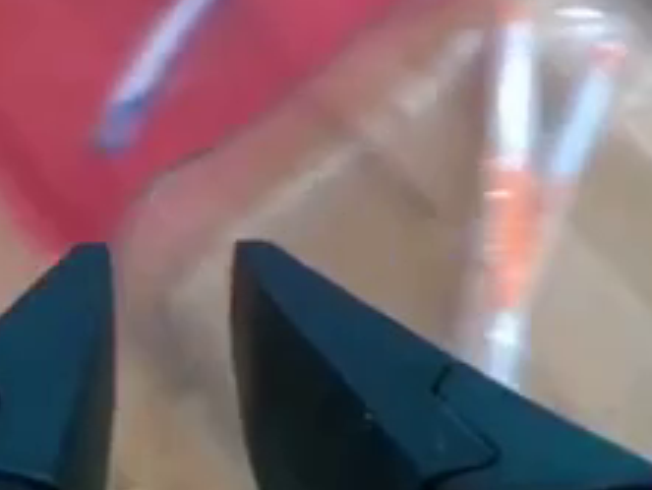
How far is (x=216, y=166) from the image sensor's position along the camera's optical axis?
1.164 feet

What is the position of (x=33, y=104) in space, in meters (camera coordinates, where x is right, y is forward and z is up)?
(-0.110, 0.352, 0.052)

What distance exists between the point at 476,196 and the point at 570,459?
1.005ft

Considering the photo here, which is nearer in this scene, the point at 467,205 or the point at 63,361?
the point at 63,361

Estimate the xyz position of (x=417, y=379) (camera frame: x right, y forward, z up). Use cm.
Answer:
(0.6, 7.8, -1.0)

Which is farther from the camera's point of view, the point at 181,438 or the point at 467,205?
the point at 467,205

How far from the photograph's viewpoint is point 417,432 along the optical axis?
0.232ft

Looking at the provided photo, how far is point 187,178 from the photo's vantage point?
356mm

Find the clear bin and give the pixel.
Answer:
(579, 166)

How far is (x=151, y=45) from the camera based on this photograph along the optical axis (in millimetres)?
355

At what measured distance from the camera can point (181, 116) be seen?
1.176 ft

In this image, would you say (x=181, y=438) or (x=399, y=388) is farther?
(x=181, y=438)

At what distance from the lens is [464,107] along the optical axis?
1.238 ft

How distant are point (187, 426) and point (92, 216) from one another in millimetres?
81

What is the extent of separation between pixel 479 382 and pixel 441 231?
0.290 meters

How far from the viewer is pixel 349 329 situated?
0.285 feet

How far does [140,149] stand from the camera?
0.353 meters

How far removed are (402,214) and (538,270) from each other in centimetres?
4.9
